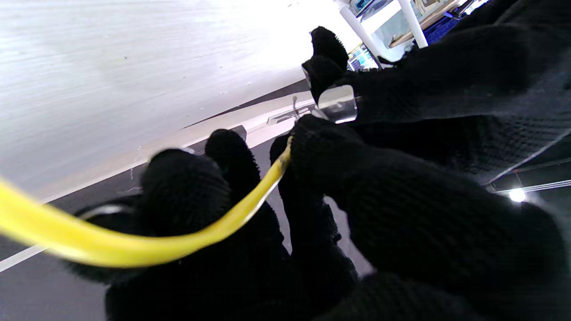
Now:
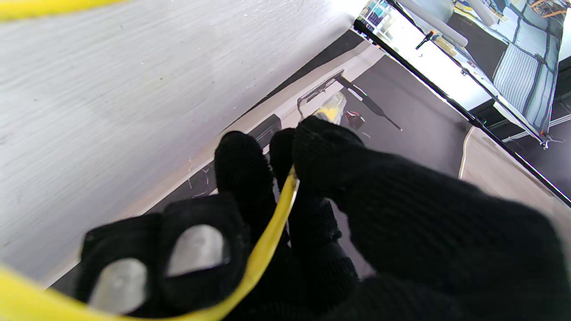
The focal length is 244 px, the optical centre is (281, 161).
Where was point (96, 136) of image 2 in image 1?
[28, 97]
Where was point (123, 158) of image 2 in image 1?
[57, 129]
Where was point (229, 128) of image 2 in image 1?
[192, 126]
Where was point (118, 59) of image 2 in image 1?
[79, 24]
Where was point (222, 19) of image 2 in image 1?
[209, 20]
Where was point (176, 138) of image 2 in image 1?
[128, 123]
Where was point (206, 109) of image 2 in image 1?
[170, 101]
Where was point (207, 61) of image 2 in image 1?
[183, 55]
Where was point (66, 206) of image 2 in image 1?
out of view
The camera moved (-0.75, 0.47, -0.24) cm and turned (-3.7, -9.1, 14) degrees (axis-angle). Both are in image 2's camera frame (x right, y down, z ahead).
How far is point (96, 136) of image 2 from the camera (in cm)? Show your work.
Match in image 1: (28, 97)
Lens distortion: too large to triangulate
Depth ~ 20.4 cm
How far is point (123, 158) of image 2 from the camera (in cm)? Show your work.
Match in image 1: (57, 129)
Lens distortion: small
With the camera's turn undone = (57, 129) rotated by (3.7, 9.1, -14) degrees = (116, 162)
Disparity in x = 116 - 123 = -7 px, too small to triangulate
Depth ~ 26.6 cm
